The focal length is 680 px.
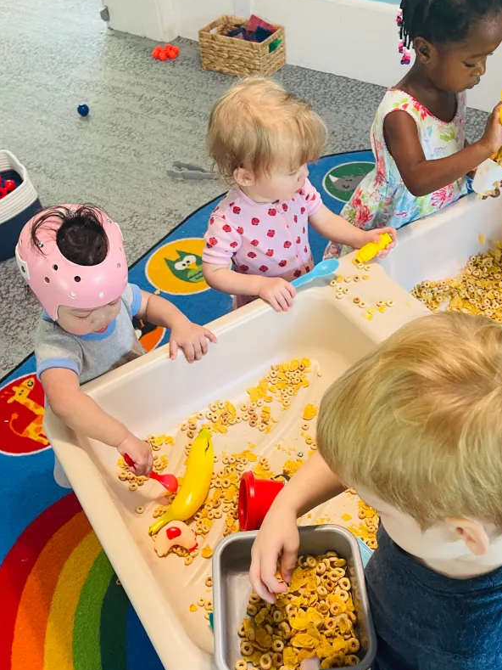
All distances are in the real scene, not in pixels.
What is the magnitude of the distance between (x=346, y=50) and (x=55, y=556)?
6.55 feet

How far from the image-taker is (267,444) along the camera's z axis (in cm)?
106

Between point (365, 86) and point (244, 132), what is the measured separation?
161cm

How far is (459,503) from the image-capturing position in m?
0.46

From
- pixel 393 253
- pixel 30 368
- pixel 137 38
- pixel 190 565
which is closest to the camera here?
pixel 190 565

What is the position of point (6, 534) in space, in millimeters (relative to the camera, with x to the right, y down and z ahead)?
(-453, 370, 1281)

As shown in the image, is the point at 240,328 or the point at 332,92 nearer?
the point at 240,328

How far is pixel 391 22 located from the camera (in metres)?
2.28

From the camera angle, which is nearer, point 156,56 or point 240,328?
point 240,328

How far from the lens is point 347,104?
2344 mm

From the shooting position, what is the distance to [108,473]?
0.99 m

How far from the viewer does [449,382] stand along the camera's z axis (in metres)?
0.47

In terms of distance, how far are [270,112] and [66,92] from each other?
1.84m

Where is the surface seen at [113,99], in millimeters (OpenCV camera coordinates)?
(-506, -866, 2520)

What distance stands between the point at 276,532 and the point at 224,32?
2298 millimetres

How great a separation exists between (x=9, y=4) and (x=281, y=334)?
9.46 feet

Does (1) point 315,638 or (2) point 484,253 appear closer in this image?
(1) point 315,638

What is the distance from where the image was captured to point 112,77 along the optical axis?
104 inches

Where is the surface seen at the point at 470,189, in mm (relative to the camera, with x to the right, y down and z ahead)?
(452, -299, 1374)

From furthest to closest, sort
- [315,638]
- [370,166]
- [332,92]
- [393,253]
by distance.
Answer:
1. [332,92]
2. [370,166]
3. [393,253]
4. [315,638]

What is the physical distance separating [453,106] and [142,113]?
1462 millimetres

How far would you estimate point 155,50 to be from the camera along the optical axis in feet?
8.85

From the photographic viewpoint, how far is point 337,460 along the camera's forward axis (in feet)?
1.71
